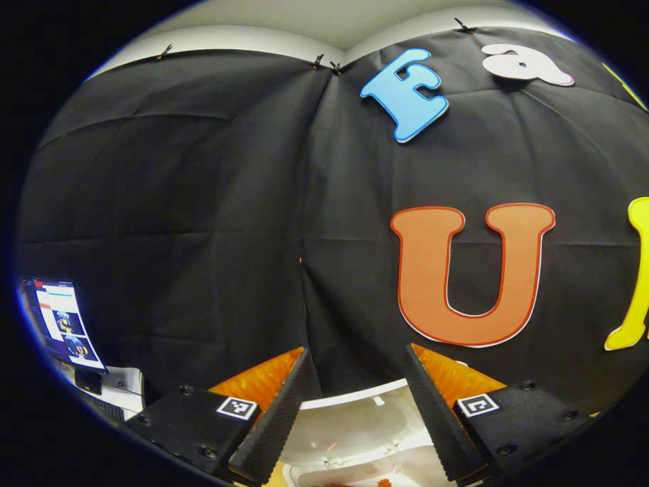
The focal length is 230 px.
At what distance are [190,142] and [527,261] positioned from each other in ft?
2.737

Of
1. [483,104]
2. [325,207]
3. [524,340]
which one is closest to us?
[524,340]

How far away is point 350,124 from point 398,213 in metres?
0.346

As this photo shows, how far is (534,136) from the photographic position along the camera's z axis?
23.1 cm

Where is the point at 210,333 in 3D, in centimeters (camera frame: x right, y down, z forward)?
(-33.0, 27.5, 53.4)

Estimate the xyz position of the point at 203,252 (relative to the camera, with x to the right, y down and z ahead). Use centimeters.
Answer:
(-32.0, 2.2, 53.8)

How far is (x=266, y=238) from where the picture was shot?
1.941 feet

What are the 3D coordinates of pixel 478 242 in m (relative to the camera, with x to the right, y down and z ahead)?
(0.265, -0.004, 0.330)

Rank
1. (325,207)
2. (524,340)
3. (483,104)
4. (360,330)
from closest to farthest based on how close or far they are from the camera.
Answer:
(524,340) < (483,104) < (360,330) < (325,207)

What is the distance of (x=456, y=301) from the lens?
1.149 ft

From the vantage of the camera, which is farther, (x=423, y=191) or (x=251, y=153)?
(x=251, y=153)

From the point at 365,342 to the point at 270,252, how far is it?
1.166ft

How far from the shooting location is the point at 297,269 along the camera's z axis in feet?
2.035

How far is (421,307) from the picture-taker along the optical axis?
401mm

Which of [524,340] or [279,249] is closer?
[524,340]

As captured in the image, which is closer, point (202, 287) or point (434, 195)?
point (434, 195)

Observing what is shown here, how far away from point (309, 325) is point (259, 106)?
774 mm

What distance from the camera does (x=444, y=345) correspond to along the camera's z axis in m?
0.356

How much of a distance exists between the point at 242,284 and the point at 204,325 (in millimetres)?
184

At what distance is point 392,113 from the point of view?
0.473 metres

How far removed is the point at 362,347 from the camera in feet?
1.680

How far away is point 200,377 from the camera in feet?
1.667

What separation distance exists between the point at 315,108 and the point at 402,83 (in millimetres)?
316
